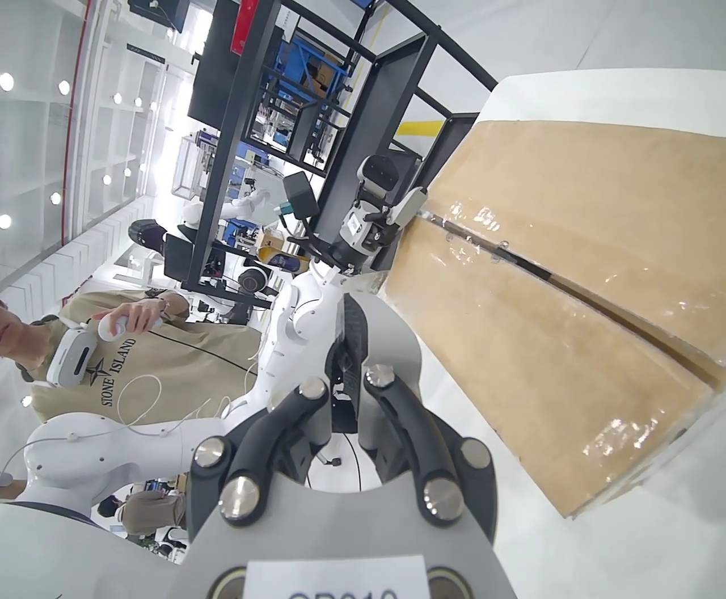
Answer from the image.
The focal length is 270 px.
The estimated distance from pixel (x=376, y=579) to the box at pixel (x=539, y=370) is 206 millimeters.
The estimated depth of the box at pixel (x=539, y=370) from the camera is 202 millimeters.
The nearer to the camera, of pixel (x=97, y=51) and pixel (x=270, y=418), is pixel (x=270, y=418).
